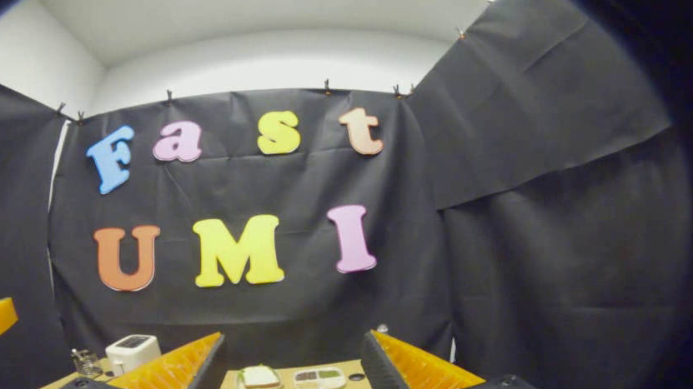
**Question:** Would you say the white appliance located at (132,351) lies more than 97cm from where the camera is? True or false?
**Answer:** false

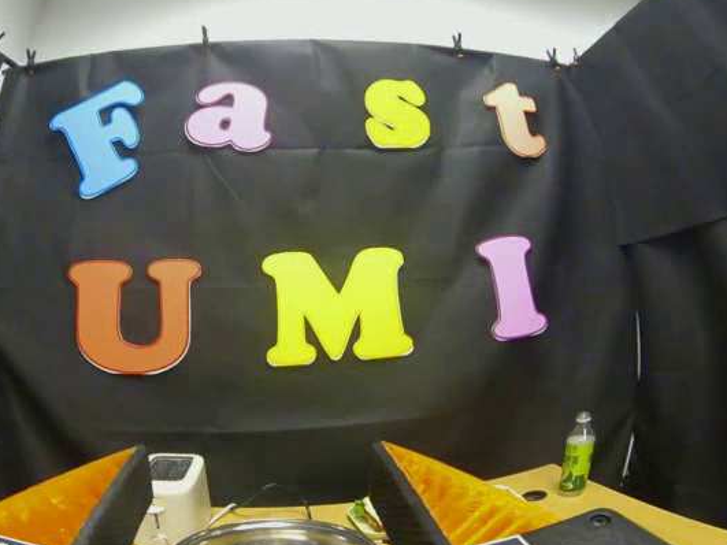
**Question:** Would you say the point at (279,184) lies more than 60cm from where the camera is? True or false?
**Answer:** true

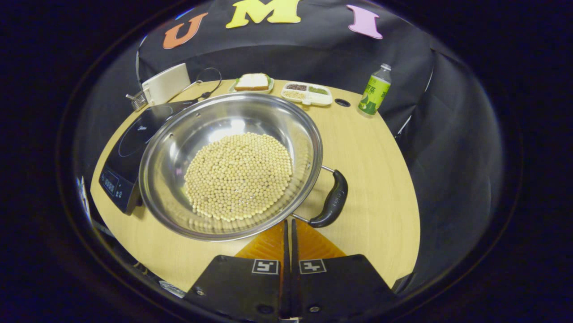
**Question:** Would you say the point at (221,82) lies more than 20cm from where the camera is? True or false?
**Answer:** true

